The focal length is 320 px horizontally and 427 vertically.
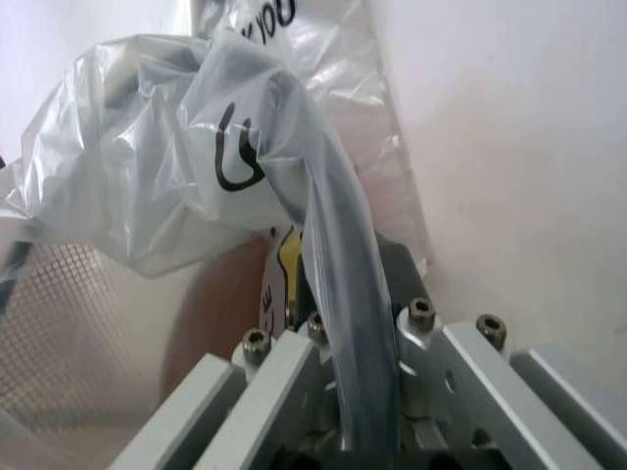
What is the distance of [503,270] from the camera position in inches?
13.61

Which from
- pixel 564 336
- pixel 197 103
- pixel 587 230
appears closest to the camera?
pixel 197 103

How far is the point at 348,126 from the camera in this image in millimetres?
343

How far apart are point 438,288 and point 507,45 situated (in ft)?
0.675

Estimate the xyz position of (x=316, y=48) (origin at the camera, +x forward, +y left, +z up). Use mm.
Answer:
(326, -7, 146)

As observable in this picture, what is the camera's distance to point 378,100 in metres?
0.329

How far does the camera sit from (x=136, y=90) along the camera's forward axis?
122mm

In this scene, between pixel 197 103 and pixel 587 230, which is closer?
pixel 197 103

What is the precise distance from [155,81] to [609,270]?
39.8cm

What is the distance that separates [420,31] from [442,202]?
0.436ft

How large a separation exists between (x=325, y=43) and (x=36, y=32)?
0.543m

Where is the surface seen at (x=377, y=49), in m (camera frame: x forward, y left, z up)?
(0.316, -0.067, 0.141)

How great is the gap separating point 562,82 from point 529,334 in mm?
205

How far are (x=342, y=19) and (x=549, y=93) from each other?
19.2cm

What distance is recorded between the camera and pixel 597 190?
0.284 metres

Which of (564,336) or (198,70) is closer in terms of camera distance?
(198,70)

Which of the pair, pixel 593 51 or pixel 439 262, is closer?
pixel 593 51

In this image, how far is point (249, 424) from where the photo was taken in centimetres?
6.1

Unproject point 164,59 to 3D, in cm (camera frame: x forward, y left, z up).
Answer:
(12.1, 5.6, 5.1)

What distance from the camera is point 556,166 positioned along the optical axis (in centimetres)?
29.1

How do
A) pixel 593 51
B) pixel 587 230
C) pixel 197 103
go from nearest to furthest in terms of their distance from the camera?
pixel 197 103, pixel 593 51, pixel 587 230

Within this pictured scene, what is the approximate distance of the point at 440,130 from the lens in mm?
323

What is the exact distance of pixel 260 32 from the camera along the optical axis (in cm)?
35.7
